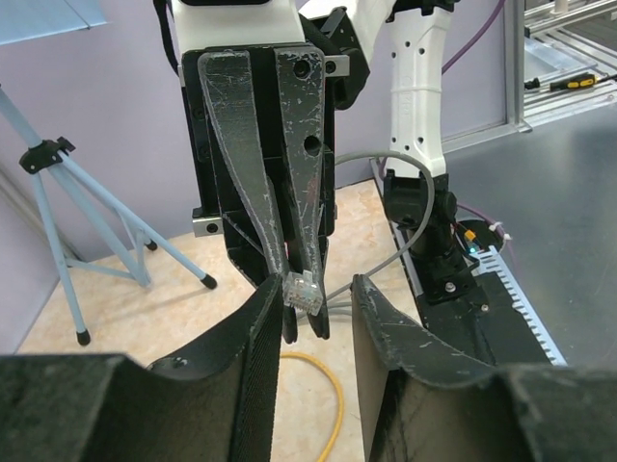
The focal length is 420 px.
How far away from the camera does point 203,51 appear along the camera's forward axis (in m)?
0.173

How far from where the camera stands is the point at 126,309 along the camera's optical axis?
75.6cm

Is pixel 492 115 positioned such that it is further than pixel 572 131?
Yes

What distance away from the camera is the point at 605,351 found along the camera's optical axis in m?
0.434

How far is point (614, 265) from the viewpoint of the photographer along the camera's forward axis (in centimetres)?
51.0

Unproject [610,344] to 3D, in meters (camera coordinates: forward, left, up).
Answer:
(0.438, -0.327, -0.123)

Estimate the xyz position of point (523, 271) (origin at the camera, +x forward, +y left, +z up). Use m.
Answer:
(0.545, -0.287, -0.055)

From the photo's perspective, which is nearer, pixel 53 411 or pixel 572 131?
pixel 53 411

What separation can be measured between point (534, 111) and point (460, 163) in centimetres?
21.6

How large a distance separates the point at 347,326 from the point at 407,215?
0.452 m

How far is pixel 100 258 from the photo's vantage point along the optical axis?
999 mm

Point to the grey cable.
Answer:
[429,201]

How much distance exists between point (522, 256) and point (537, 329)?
12.4 centimetres

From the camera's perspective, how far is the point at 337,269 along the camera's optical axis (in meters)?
0.664

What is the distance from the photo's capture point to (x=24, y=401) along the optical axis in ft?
0.105

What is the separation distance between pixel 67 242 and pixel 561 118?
1086 millimetres

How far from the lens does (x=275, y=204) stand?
175 mm
